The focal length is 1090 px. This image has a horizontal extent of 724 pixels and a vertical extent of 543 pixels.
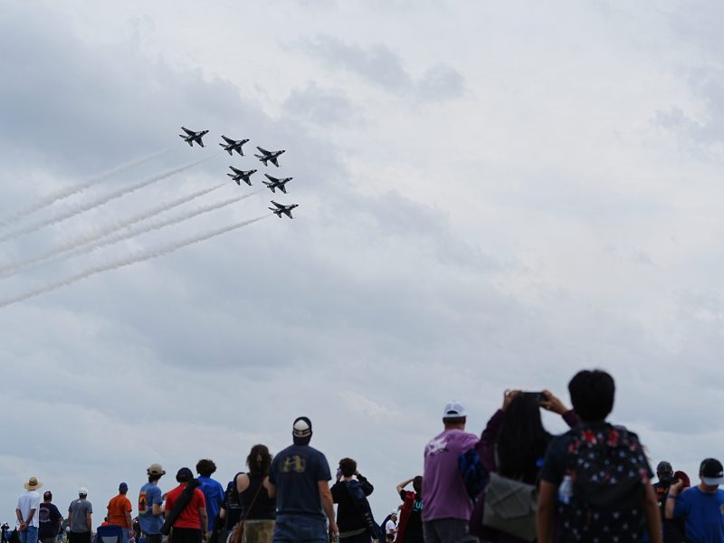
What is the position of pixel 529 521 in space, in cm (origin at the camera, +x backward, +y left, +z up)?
(-720, -111, -165)

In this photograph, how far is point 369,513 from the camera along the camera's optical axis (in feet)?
50.4

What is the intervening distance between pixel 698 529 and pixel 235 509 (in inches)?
261

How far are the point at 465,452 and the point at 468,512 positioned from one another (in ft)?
2.01

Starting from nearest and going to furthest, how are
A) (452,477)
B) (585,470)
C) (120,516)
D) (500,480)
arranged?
(585,470)
(500,480)
(452,477)
(120,516)

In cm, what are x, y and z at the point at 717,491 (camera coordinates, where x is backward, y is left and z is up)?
(-1093, -355, -221)

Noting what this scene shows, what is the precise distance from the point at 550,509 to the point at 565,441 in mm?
411

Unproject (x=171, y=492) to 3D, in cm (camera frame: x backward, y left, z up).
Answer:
(-1673, 292, -339)

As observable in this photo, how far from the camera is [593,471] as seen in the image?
5953 millimetres

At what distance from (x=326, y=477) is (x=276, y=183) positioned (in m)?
60.6

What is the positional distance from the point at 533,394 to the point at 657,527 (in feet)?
5.27

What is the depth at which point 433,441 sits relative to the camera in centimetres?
980

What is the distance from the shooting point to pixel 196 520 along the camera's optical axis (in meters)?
16.4

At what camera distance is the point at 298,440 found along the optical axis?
11719mm

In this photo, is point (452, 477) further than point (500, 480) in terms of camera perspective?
Yes

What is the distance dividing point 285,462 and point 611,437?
6097 millimetres

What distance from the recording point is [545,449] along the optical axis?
736 centimetres

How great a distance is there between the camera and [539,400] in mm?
7410

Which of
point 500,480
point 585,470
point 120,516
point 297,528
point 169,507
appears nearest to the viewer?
point 585,470

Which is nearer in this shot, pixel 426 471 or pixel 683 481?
pixel 426 471

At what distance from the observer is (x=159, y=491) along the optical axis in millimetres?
18750

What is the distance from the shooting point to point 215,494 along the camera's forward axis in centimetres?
1702
